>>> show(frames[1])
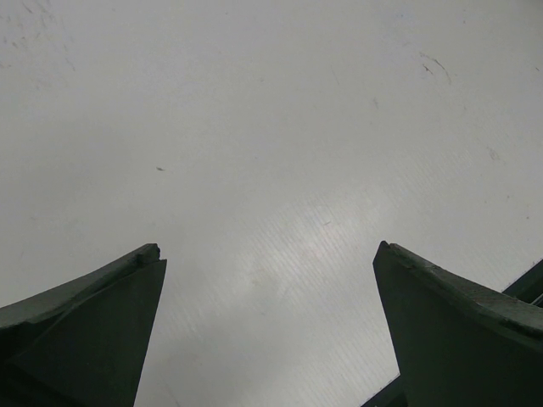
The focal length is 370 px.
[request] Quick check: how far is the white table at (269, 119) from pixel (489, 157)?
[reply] 23.7 centimeters
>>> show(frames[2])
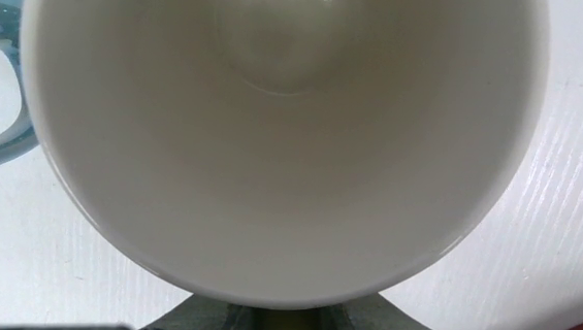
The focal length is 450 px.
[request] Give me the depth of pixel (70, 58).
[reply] 7.6 centimeters
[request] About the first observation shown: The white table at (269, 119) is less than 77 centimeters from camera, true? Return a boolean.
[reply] true
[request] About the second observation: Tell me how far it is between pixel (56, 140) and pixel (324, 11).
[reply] 9.7 centimeters
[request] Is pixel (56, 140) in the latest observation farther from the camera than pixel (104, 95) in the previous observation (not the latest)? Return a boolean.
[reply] false
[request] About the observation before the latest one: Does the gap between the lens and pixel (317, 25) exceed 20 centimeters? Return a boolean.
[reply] true
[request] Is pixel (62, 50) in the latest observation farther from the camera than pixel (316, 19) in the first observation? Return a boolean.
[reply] false
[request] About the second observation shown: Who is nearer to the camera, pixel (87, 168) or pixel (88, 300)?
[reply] pixel (87, 168)
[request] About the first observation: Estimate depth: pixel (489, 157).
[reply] 38.5 centimeters
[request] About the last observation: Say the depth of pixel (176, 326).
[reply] 7.4 centimeters
